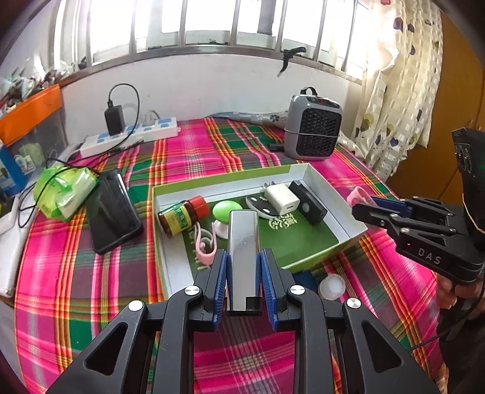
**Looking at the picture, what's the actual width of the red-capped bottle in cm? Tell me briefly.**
About 3.2 centimeters, judging by the image.

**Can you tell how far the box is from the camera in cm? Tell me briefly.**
Depth: 22.8 centimeters.

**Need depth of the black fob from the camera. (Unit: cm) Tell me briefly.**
Estimated at 23.6 centimeters.

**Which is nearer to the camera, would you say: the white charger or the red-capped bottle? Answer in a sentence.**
Pretty sure it's the red-capped bottle.

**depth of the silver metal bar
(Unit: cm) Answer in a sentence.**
The silver metal bar sits about 11.6 centimeters away.

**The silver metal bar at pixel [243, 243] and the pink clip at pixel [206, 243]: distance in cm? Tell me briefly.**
~8.7 centimeters

